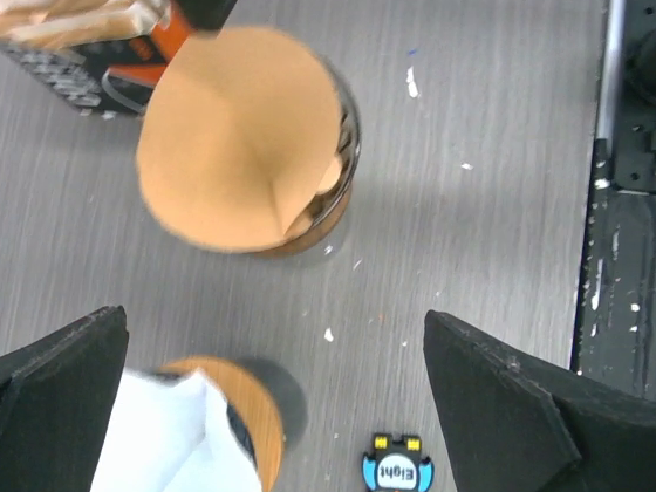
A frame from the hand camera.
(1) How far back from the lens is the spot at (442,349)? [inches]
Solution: 5.3
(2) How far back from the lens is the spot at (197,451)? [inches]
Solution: 8.4
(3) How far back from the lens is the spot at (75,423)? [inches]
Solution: 4.2
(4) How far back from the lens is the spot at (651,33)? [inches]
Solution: 16.5
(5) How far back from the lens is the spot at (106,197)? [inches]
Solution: 18.5
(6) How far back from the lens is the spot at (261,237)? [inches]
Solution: 8.9
